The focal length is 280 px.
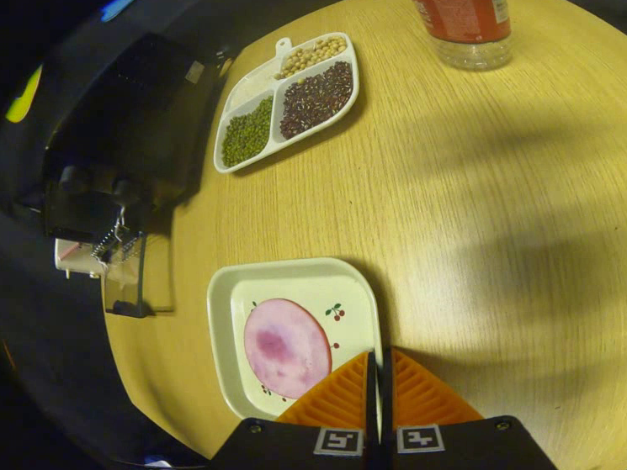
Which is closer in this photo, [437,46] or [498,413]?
[498,413]

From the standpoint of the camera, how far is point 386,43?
17.4cm

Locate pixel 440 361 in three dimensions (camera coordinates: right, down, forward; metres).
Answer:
(0.063, 0.076, 0.115)

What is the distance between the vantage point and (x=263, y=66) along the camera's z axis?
238 mm

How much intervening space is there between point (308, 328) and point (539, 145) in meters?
0.186

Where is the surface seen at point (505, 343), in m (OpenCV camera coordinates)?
(0.091, 0.062, 0.097)

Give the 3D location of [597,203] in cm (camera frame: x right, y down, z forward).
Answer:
(13.9, -2.1, 7.7)

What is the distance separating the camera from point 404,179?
145mm

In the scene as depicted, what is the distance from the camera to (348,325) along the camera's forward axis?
0.147 m

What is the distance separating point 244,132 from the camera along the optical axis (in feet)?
0.758

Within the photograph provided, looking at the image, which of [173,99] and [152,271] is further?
[152,271]

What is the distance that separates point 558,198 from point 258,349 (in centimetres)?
22.3

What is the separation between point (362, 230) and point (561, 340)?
133 millimetres

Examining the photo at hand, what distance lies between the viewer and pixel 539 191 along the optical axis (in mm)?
99

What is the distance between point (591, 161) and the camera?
0.079 meters

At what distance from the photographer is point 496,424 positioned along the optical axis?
4.8 cm

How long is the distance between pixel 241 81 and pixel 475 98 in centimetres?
24.7

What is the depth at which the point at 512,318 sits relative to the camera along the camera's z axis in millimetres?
98

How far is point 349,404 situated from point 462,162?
0.480 ft

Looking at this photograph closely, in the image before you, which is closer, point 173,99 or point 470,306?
point 470,306

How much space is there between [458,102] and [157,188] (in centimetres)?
28.3

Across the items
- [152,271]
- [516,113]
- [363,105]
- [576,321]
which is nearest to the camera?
[576,321]

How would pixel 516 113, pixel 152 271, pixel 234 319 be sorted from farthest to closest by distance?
pixel 152 271, pixel 234 319, pixel 516 113
